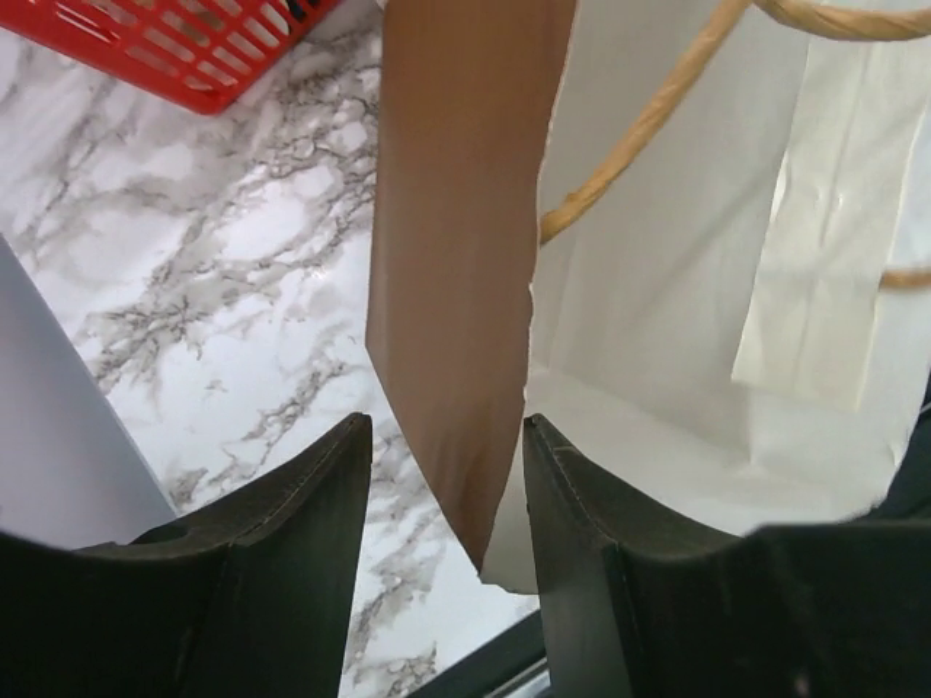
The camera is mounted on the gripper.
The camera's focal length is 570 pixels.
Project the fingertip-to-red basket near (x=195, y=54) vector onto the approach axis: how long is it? 314 millimetres
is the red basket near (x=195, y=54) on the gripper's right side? no
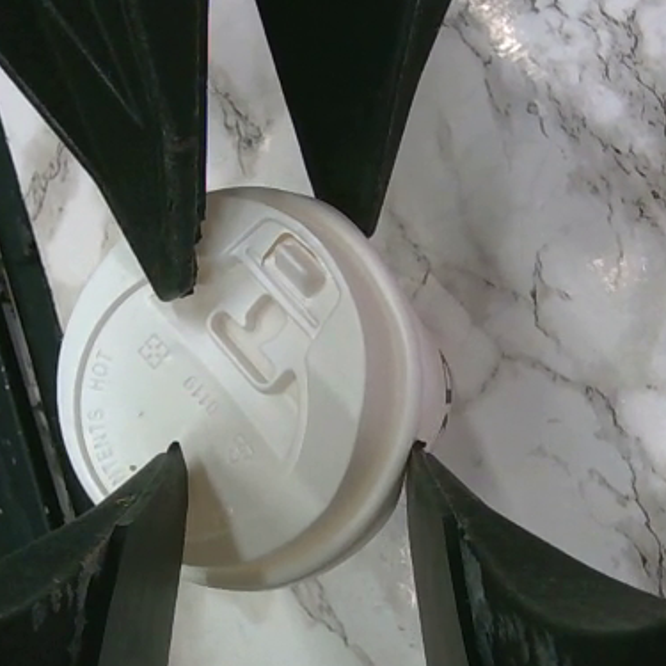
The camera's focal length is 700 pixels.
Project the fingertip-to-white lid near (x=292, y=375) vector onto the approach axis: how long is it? 9 millimetres
